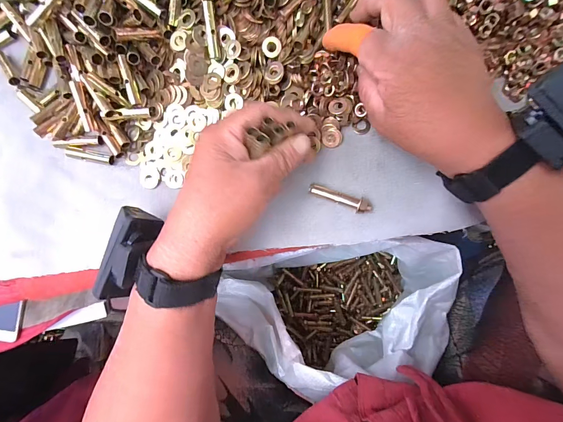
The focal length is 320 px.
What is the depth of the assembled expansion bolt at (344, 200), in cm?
27.9
